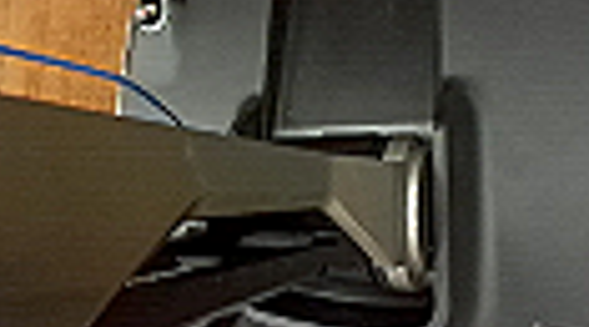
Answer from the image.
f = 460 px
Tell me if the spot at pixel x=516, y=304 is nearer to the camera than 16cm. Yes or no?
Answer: No
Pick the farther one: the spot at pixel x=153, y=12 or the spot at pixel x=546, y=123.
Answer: spot at pixel x=153, y=12
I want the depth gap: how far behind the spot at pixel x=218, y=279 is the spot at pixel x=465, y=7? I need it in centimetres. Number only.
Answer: 19.6
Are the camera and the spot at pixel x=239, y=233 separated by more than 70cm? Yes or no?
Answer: No
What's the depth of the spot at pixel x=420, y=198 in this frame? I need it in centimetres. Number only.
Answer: 32.8
